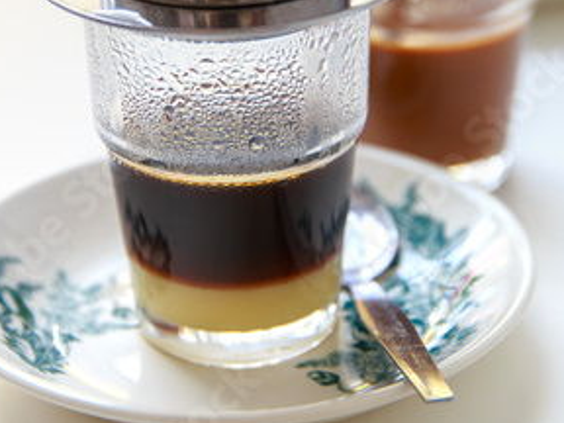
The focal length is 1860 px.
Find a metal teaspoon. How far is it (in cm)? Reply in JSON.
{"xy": [376, 302], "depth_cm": 45.2}
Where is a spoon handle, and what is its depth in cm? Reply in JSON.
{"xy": [400, 339], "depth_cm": 42.8}
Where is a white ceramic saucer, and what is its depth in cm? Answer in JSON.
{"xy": [110, 369], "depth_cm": 43.7}
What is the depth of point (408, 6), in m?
0.53
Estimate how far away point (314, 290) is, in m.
0.44
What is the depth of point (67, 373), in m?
0.43
